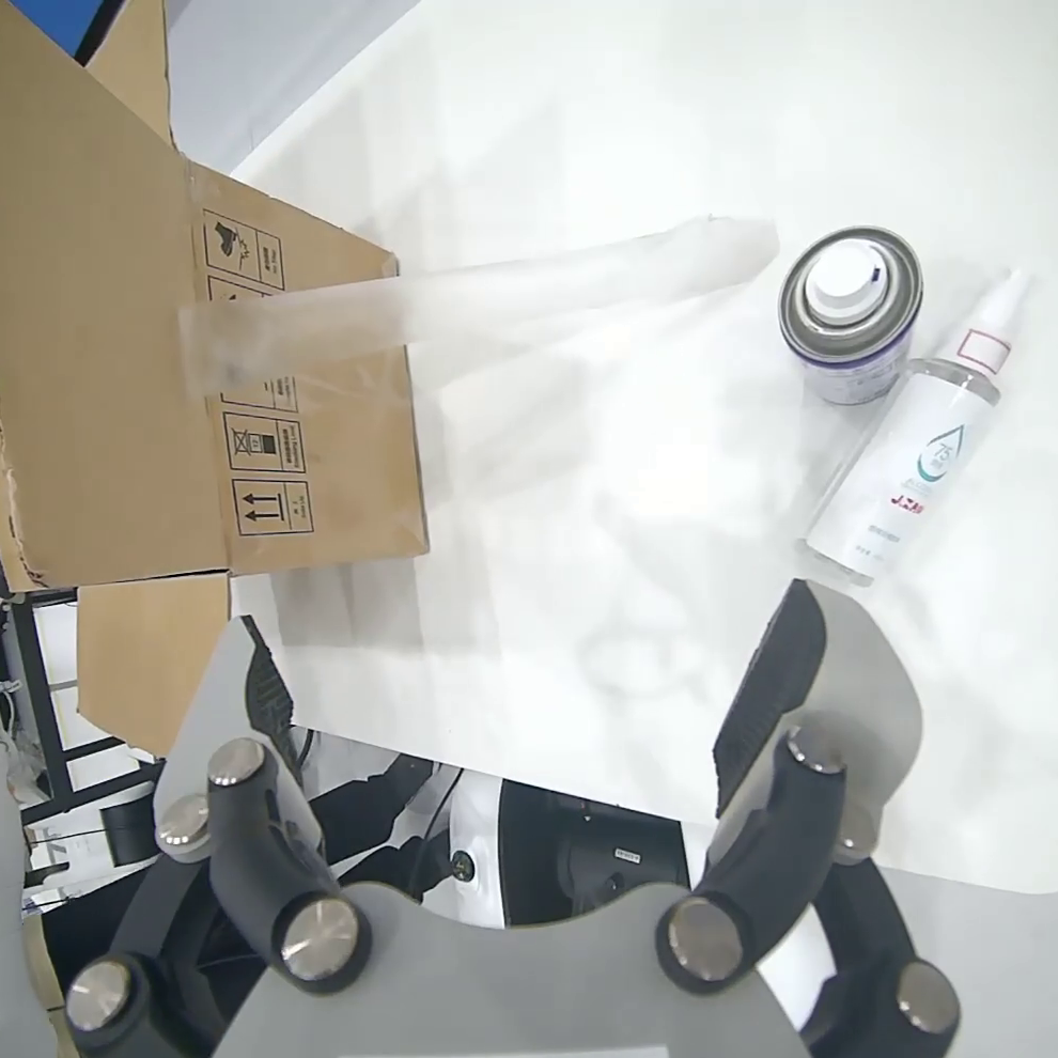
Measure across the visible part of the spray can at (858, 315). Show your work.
Physical size ≈ 4.5 cm
Endpoints: (779, 295), (912, 330)
Size in pixels = √((912 - 779)² + (330 - 295)²) = 138 px
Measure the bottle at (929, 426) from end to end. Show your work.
Physical size ≈ 15.1 cm
Endpoints: (840, 567), (1026, 274)
Size in pixels = √((1026 - 840)² + (567 - 274)²) = 347 px
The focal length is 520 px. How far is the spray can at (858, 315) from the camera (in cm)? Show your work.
Depth = focal length · physical size / size in pixels = 520 · 4.5 / 138 = 17.0 cm
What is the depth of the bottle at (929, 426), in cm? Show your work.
Depth = focal length · physical size / size in pixels = 520 · 15.1 / 347 = 22.6 cm
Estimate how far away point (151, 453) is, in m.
0.224
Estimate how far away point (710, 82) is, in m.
0.265
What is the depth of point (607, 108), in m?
0.298
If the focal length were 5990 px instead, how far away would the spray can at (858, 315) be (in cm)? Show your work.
Depth = focal length · physical size / size in pixels = 5990 · 4.5 / 138 = 195.3 cm
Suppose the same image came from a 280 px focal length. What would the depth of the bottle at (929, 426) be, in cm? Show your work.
Depth = focal length · physical size / size in pixels = 280 · 15.1 / 347 = 12.2 cm
